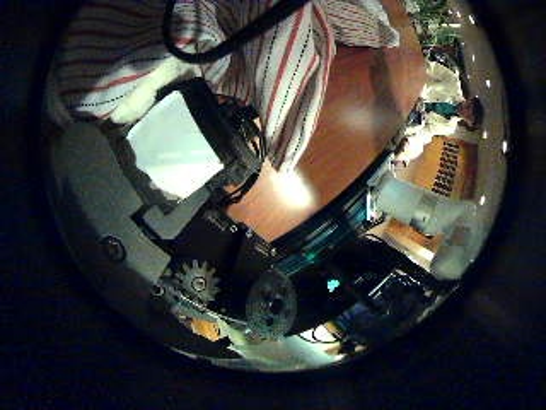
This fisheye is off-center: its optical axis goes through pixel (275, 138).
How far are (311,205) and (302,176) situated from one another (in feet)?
0.120

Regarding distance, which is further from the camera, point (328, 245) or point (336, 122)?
point (328, 245)

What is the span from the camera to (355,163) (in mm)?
126

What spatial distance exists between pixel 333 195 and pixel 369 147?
0.071 meters

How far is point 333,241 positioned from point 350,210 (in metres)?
0.094

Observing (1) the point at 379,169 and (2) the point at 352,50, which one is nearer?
(2) the point at 352,50

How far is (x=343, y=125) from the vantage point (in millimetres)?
110

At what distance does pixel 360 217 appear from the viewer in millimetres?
264

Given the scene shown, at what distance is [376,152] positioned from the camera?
0.141 meters

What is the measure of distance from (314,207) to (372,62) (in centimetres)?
17.9

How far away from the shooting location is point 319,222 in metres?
0.214

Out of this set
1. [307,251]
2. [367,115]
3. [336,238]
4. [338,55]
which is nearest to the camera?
[338,55]

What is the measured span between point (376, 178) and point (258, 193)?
0.294 metres

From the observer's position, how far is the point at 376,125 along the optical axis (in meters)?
0.132

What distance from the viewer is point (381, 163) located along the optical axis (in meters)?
0.255

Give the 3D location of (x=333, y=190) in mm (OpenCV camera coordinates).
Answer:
(60, 54, 120)

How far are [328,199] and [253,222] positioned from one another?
0.256 feet

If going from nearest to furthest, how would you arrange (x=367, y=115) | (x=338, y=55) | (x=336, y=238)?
(x=338, y=55)
(x=367, y=115)
(x=336, y=238)

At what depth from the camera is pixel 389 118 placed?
14.5 centimetres

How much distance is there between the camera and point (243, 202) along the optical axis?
0.088m

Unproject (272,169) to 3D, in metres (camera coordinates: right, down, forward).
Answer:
(-0.002, 0.023, 0.092)

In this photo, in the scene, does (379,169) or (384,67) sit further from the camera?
(379,169)

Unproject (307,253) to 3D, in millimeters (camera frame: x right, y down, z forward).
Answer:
(72, 253, 216)
